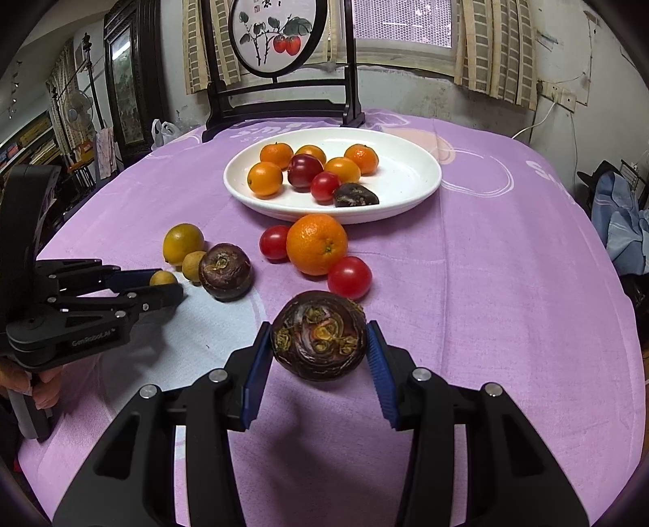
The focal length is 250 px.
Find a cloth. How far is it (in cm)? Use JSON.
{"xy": [497, 280], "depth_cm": 16.7}
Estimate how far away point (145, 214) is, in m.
0.28
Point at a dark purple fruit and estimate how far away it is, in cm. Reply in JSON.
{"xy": [319, 339], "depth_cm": 10.3}
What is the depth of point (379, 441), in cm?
10.5
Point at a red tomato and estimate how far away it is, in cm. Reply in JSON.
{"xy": [350, 275], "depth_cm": 16.0}
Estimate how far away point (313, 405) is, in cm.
12.3
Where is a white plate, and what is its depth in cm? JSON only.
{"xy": [409, 174], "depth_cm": 28.6}
